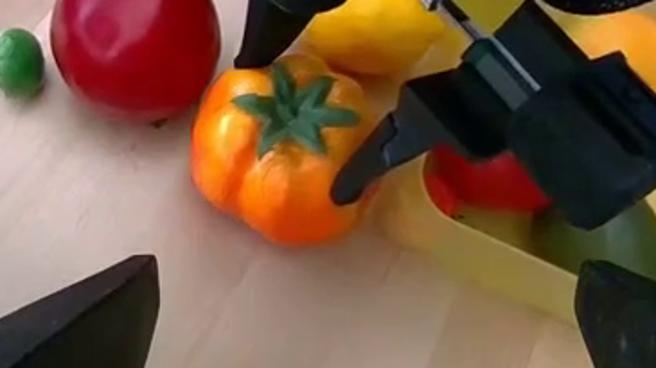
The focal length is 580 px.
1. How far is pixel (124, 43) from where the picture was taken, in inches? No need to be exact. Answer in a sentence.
That's 9 inches.
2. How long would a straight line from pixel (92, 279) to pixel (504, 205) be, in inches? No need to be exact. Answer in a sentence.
I'd say 8 inches.
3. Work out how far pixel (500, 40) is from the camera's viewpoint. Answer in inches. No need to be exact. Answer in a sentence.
Its depth is about 6 inches.
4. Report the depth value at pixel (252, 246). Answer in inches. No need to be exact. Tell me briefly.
Maybe 10 inches.
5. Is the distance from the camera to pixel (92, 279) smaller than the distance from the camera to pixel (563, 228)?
yes
